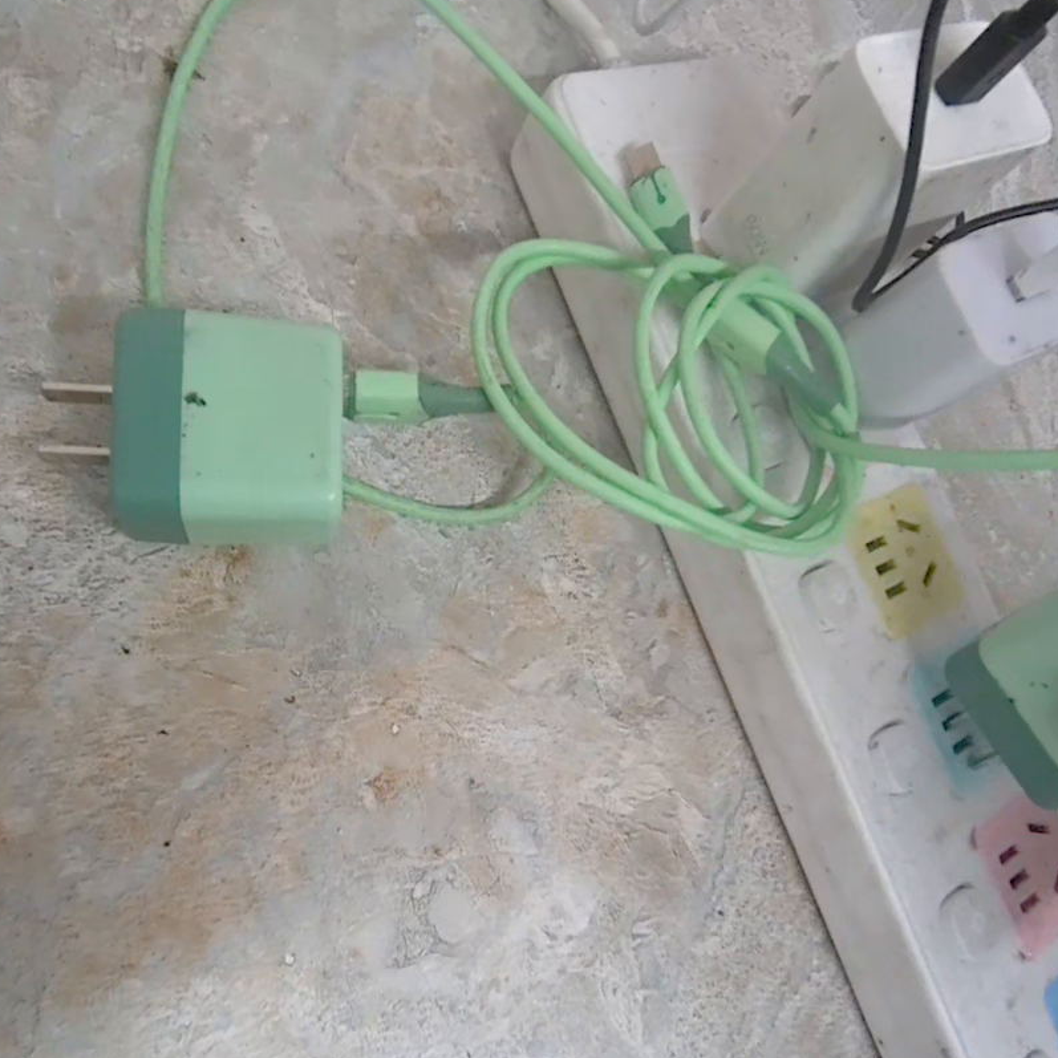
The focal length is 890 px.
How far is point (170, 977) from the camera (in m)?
0.177
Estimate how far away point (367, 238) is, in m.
0.228
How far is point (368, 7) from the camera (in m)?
0.244
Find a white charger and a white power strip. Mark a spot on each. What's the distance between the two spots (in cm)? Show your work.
White charger: at (945, 328), depth ~ 21.8 cm
White power strip: at (1016, 1041), depth ~ 22.7 cm
Offset in the image plane ~ 16.8 cm
Depth offset = 22.7 - 21.8 = 0.9 cm
Straight-line distance = sqrt(offset in the image plane**2 + depth offset**2) = sqrt(16.8**2 + 0.9**2) = 16.8 cm
